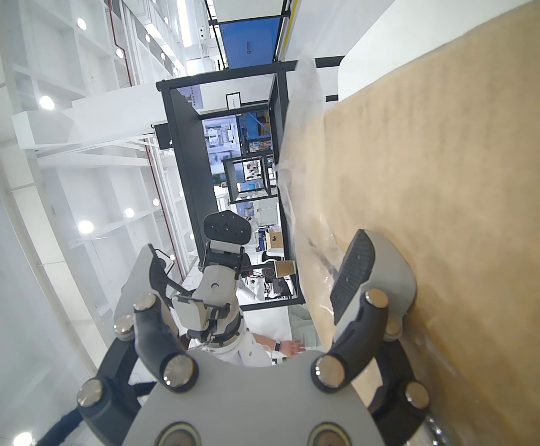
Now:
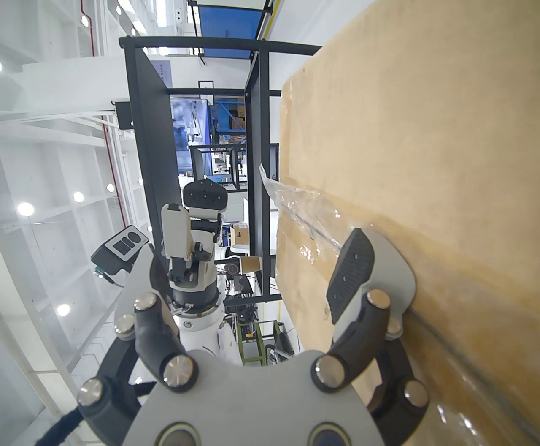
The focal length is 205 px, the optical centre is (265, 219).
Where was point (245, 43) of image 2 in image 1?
[263, 67]
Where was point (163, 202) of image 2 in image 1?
[204, 216]
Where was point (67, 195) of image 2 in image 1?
[120, 212]
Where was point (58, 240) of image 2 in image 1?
[115, 251]
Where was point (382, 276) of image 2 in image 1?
on the gripper
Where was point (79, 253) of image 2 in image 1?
[133, 262]
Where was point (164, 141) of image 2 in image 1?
[200, 163]
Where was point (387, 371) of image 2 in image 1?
on the gripper
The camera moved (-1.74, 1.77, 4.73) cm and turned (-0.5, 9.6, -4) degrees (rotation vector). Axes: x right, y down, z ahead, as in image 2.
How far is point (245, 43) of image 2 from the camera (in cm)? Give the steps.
Same point in image 1: (263, 67)
Lens distortion: too large to triangulate
Estimated depth ~ 51.7 cm
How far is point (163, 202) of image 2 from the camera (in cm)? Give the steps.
Same point in image 1: (204, 216)
Lens distortion: small
With the camera's turn undone = (204, 216) rotated by (0.5, -9.6, 4) degrees = (165, 208)
Disparity in y = 208 - 202 = 6 px, too small to triangulate
Estimated depth ~ 61.3 cm
